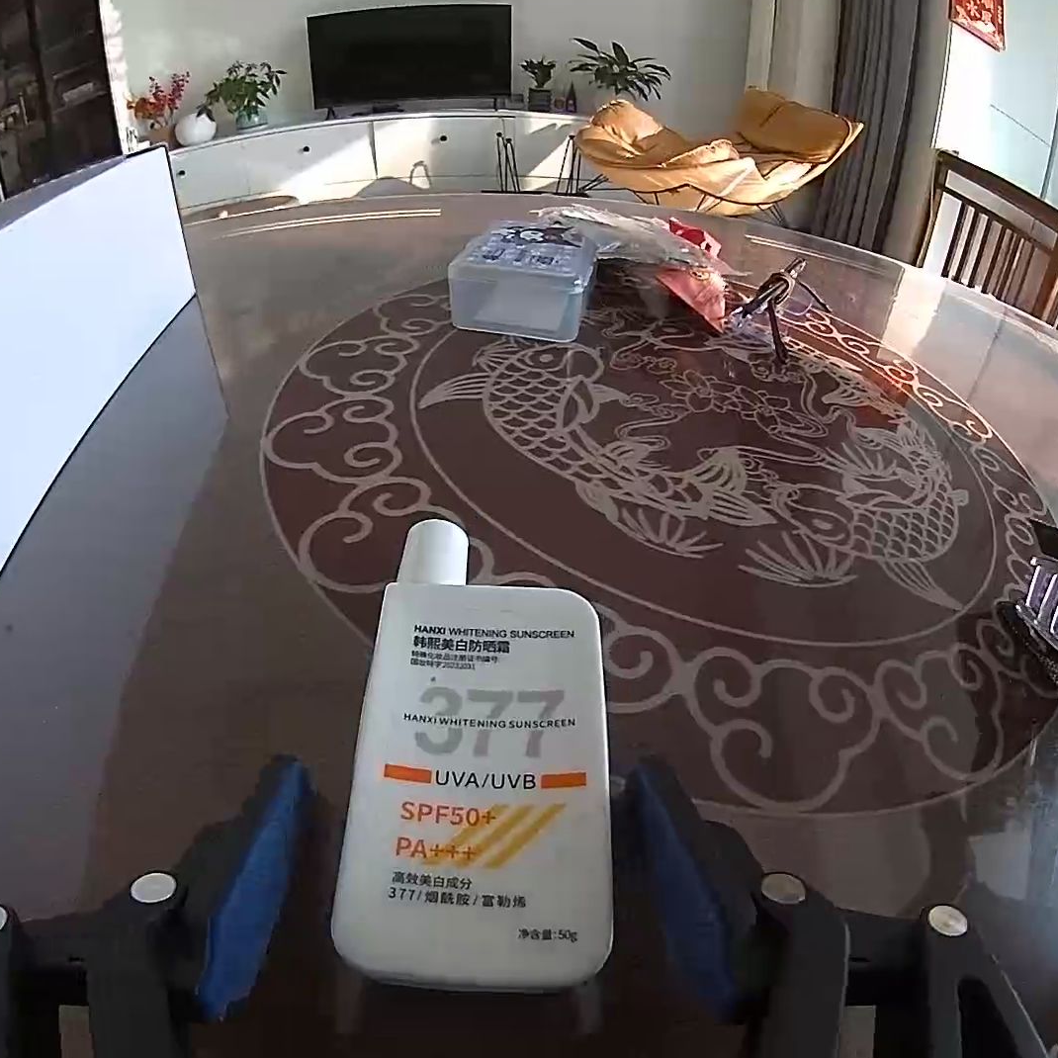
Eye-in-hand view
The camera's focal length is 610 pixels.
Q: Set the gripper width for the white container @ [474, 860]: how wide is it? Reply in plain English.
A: The true width of the white container @ [474, 860] is 4.7 cm.
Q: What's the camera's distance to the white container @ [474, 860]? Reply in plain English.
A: The camera is separated from the white container @ [474, 860] by 9.8 cm.
